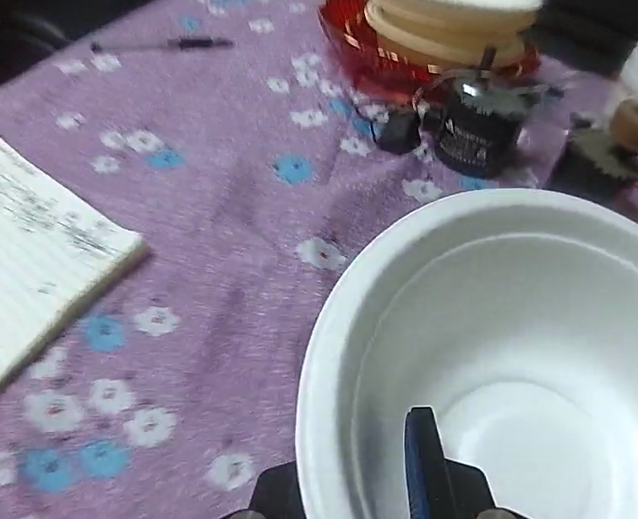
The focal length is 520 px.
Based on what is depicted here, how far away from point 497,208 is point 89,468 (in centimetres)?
18.4

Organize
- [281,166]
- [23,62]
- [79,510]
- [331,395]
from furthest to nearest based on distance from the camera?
[23,62] > [281,166] > [79,510] > [331,395]

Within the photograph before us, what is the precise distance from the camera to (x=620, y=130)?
0.28m

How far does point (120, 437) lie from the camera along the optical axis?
7.94 inches

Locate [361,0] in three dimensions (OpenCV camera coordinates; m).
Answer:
(0.034, -0.241, 0.441)

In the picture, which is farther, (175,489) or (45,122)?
(45,122)

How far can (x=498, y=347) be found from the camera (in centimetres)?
13.6

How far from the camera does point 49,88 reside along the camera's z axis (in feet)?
1.25

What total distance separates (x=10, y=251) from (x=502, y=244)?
0.841 ft

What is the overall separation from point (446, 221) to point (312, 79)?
336mm

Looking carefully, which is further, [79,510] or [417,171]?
[417,171]

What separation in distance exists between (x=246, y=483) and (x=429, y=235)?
0.13 metres

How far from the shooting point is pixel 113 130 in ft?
1.15

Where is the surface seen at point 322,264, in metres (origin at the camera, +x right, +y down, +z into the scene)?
(0.002, 0.003, 0.277)

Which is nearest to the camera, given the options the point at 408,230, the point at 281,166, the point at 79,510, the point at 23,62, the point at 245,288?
the point at 408,230

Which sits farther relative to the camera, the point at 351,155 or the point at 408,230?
the point at 351,155

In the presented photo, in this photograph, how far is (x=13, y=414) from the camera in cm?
19.9

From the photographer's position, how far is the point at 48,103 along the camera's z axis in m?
0.37

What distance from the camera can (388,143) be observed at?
0.35 metres

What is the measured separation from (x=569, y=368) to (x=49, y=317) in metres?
0.23

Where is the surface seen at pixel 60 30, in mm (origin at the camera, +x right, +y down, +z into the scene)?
(-604, -527, 1015)

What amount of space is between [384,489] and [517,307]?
0.06 m

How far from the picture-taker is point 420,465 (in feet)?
0.29
